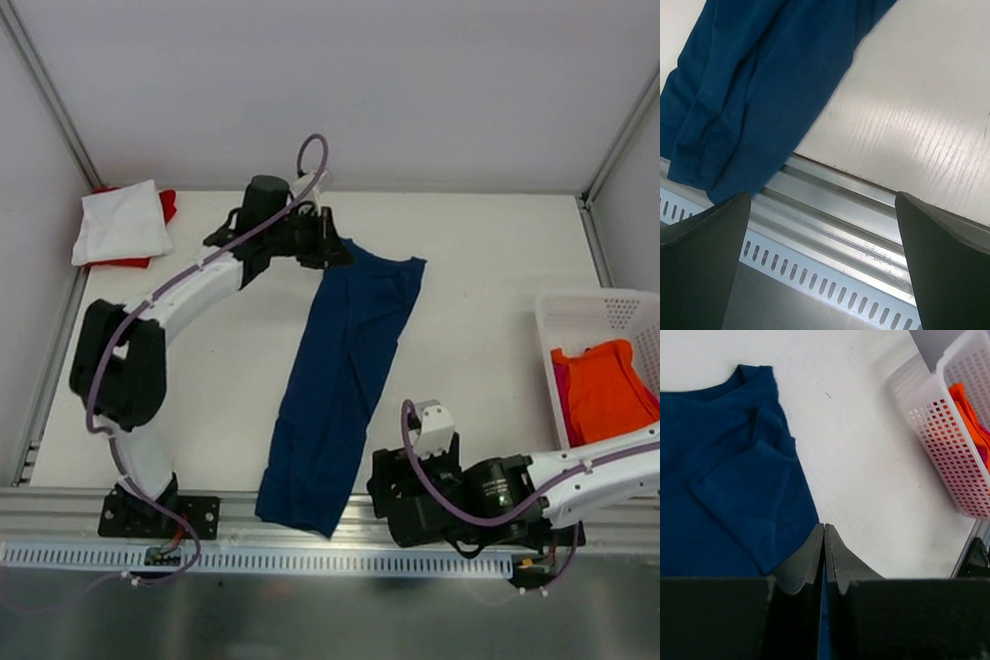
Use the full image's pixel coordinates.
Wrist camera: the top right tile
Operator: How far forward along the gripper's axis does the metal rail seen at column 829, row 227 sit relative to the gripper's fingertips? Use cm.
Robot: About 4.0 cm, forward only.
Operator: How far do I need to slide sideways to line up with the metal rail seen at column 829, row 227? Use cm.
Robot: Just about 0.7 cm to the right.
